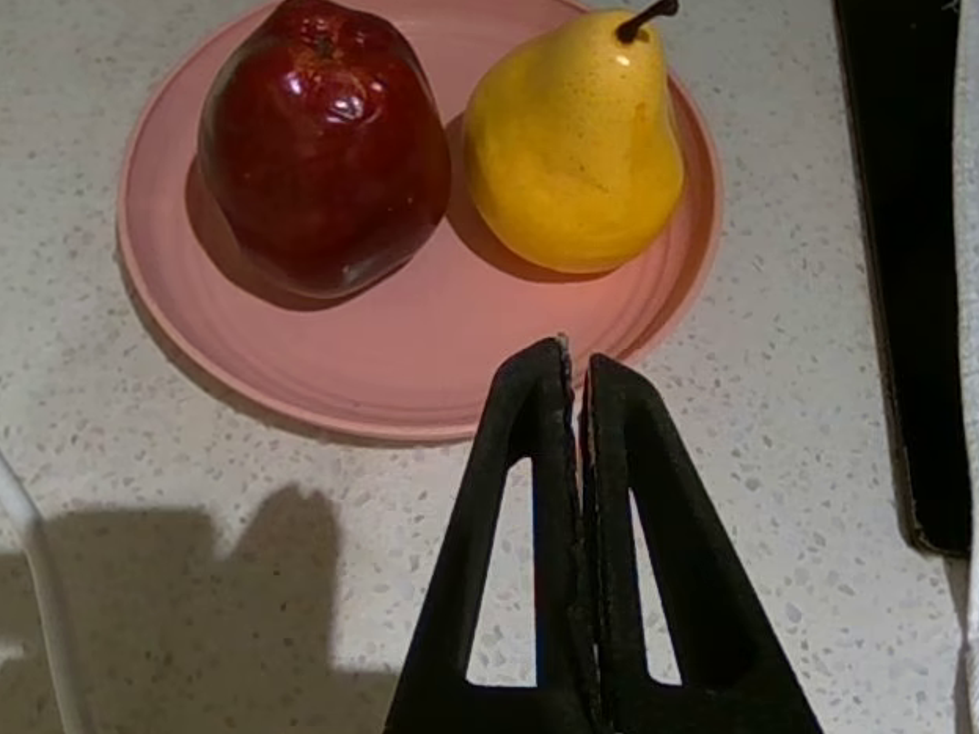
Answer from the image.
Where is the yellow pear located with respect to the camera? Answer as x, y, z in inches, with axes x forward, y right, z up. Answer: 11.5, 1.2, 3.2
Compute the position of the red apple relative to the camera in inches. Axis convention: x forward, y right, z up. Answer: 10.7, -1.5, 3.1
